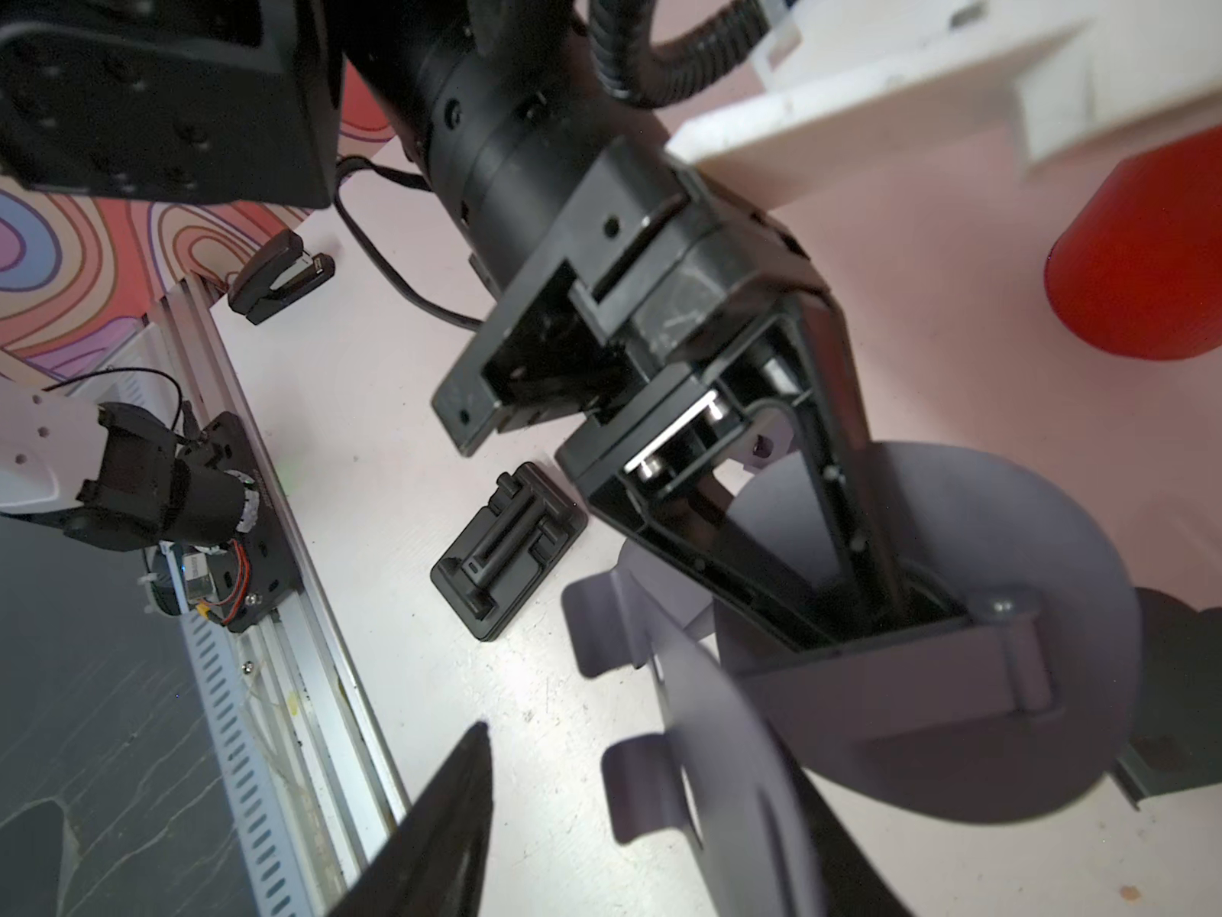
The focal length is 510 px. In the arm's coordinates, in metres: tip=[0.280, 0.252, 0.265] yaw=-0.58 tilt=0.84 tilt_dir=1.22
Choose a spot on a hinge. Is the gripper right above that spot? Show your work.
Hinge: at (1011, 611)
Spot straight below the gripper: (653, 730)
Offset right in the image ≈ 0.071 m
Offset up in the image ≈ 0.024 m
Image right, in the arm's axes = (cos(yaw), sin(yaw)) = (cos(-0.58), sin(-0.58)) = (0.836, -0.548)
Image up, in the arm's axes = (-sin(yaw), cos(yaw)) = (0.548, 0.836)
Move = offset right * image right + offset up * image up = 0.071 * (0.836, -0.548) + 0.024 * (0.548, 0.836) = (0.073, -0.019) m
Goal = tip + move = (0.280, 0.252) + (0.073, -0.019) = (0.353, 0.233) m
Distance to move = sqrt(0.073^2 + (-0.019)^2) = 0.075 m
Lined up (within 0.02 m)? 0.075 >= 0.02, so no
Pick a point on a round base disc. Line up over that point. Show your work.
Round base disc: at (1039, 539)
Spot straight below the gripper: (653, 730)
Offset right in the image ≈ 0.081 m
Offset up in the image ≈ 0.037 m
Image right, in the arm's axes = (cos(yaw), sin(yaw)) = (cos(-0.58), sin(-0.58)) = (0.836, -0.548)
Image up, in the arm's axes = (-sin(yaw), cos(yaw)) = (0.548, 0.836)
Move = offset right * image right + offset up * image up = 0.081 * (0.836, -0.548) + 0.037 * (0.548, 0.836) = (0.088, -0.013) m
Goal = tip + move = (0.280, 0.252) + (0.088, -0.013) = (0.368, 0.239) m
Distance to move = sqrt(0.088^2 + (-0.013)^2) = 0.089 m
Lined up before the move (within 0.02 m)? 0.089 >= 0.02, so no
